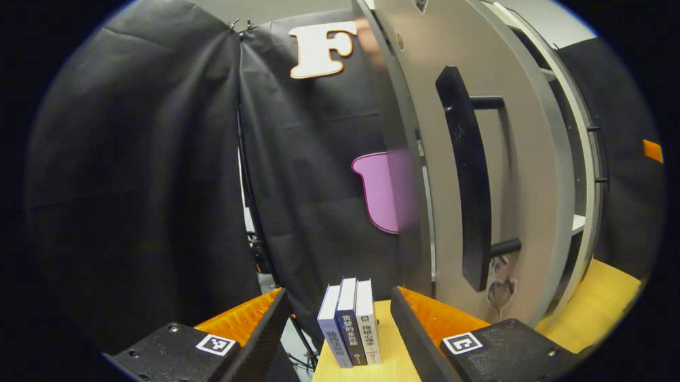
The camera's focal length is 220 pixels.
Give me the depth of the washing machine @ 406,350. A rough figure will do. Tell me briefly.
I don't see any washing machine in this image.
Quick one: depth of the black cloth wall @ 165,172? A rough figure will do. Tell me briefly.
Depth: 379 mm.
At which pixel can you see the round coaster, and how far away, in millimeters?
I don't see any round coaster in this image.
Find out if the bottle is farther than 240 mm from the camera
This photo doesn't show any bottle.
Compute the depth of the long black bar handle in camera coordinates. A rough figure will do. Tell me briefly.
Maybe 103 mm.
